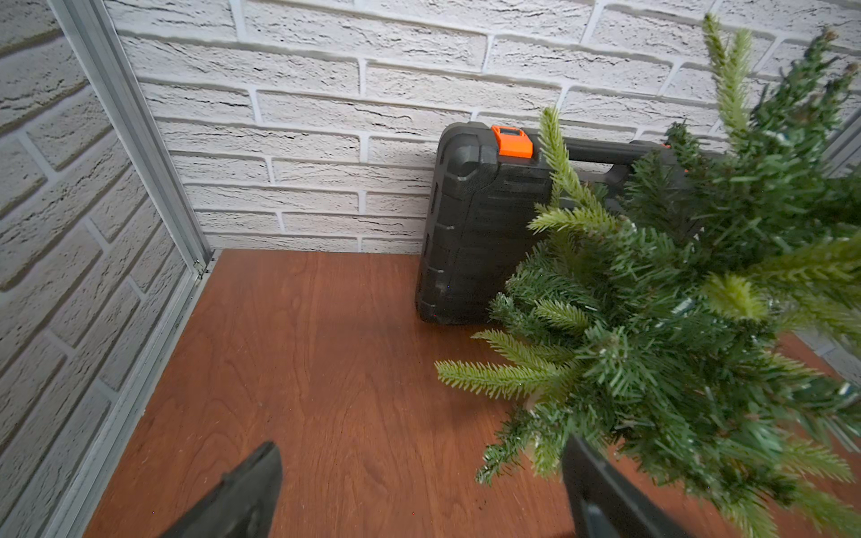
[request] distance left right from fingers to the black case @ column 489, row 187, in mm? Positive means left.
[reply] -69
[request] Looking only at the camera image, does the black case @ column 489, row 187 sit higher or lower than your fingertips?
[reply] higher
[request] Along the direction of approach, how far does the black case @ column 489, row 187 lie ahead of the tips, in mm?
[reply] 261
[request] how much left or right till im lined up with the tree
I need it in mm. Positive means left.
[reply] -157
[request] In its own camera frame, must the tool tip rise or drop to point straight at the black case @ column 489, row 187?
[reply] up
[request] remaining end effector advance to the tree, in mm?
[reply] 118
